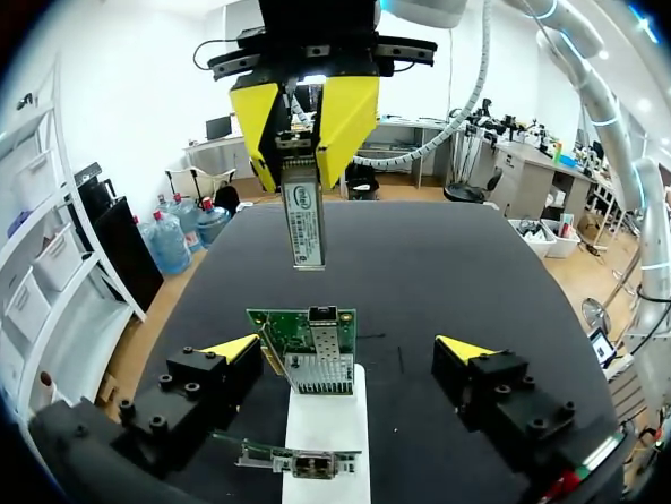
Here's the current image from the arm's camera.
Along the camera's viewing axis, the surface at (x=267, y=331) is 13.9 centimetres out.
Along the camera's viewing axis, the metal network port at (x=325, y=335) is 13.5 centimetres out.
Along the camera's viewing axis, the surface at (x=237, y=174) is 293.2 centimetres out.
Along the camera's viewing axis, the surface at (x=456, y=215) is 50.7 centimetres out.
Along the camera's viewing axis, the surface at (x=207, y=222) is 137.7 centimetres out.
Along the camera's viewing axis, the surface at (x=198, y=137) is 227.7 centimetres out.
